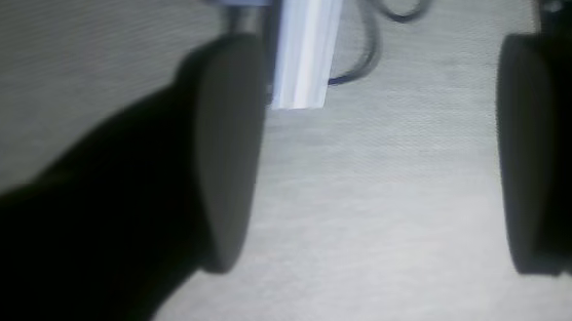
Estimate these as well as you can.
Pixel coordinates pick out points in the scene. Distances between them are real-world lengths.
How long would a straight line from the spot at [420, 173] to the spot at [1, 77] be?
0.62 meters
Where along the depth axis is the spot at [1, 77], counting from the camera?
0.72 meters
Compute the depth of the spot at [385, 147] in camera coordinates.
0.90 meters
Let me know the depth of the spot at [426, 206].
1.00 meters
Would you say the spot at [420, 173] or the spot at [481, 274] is farther from the camera?
the spot at [481, 274]
What distance separates the spot at [6, 67] from the camera?
0.72 meters
What's the distance to the spot at [187, 8] from the camera position?
0.71 meters
